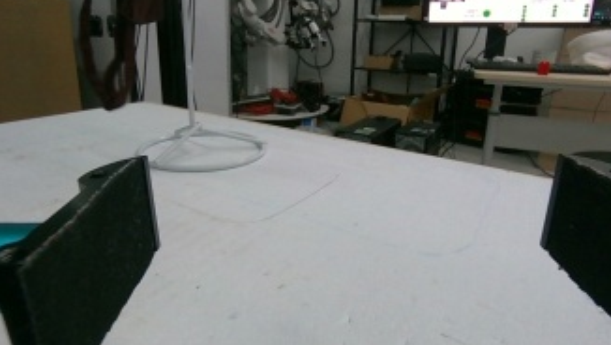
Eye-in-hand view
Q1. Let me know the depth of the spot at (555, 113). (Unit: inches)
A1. Roughly 82.4 inches from the viewpoint.

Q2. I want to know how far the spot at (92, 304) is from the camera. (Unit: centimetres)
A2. 6.7 centimetres.

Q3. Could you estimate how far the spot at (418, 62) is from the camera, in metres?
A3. I'd estimate 2.982 metres.

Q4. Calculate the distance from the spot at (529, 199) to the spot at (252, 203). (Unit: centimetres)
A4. approx 22.9 centimetres

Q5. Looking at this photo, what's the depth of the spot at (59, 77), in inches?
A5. Looks like 68.5 inches.

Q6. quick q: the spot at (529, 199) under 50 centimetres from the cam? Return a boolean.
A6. true

